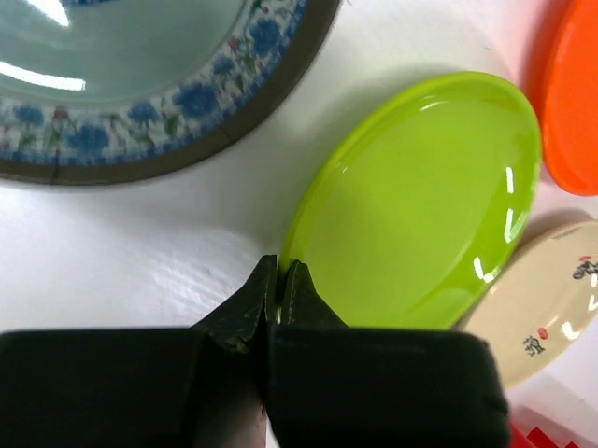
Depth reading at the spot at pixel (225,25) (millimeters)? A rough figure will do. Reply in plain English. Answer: From the lens, the spot at pixel (225,25) is about 114 mm away.
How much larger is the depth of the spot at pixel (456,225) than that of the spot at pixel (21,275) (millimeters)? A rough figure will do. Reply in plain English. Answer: The distance from the camera to the spot at pixel (456,225) minus the distance to the spot at pixel (21,275) comes out to 70 mm.
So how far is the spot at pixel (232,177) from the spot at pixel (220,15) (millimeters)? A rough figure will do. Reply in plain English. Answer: The real-world distance between the spot at pixel (232,177) and the spot at pixel (220,15) is approximately 56 mm.
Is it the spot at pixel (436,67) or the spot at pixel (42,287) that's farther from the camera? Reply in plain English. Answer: Of the spot at pixel (436,67) and the spot at pixel (42,287), the camera is farther from the spot at pixel (436,67).
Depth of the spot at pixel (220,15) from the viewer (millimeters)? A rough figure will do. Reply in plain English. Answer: By my estimate, the spot at pixel (220,15) is 113 mm from the camera.
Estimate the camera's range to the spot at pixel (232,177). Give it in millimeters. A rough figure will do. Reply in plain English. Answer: Along the camera's viewing axis, the spot at pixel (232,177) is 144 mm out.
